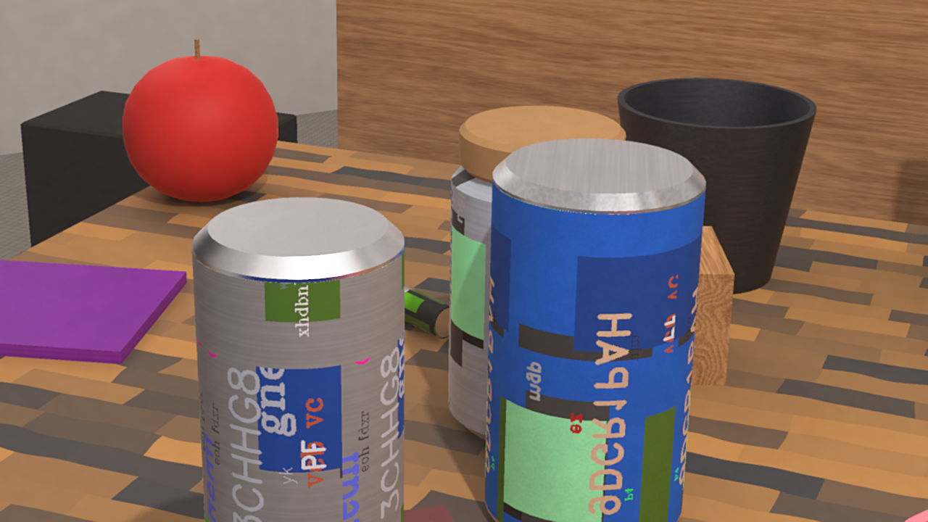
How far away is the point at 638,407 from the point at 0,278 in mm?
346

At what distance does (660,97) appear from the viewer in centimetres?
75.0

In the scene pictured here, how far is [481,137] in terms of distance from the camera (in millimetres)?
538

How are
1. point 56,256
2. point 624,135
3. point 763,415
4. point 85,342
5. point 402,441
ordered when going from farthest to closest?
point 56,256, point 85,342, point 763,415, point 624,135, point 402,441

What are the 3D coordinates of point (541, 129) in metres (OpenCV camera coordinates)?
(0.027, -0.046, 0.549)

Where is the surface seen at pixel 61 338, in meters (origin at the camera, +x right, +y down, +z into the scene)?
(-0.165, 0.032, 0.643)

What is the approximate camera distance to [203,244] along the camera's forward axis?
383 mm

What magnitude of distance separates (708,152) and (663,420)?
21.8 centimetres

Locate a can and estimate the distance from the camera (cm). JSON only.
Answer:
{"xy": [591, 331], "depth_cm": 46.9}

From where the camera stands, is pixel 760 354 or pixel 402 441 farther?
pixel 760 354

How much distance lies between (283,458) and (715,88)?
16.74 inches

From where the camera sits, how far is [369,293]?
37.8 centimetres

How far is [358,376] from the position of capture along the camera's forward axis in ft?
1.256

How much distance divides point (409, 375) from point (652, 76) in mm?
428

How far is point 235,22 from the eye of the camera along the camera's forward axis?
4077 millimetres

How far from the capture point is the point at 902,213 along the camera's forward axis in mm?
967

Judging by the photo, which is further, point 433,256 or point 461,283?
point 433,256

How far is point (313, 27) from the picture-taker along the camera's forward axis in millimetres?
4198
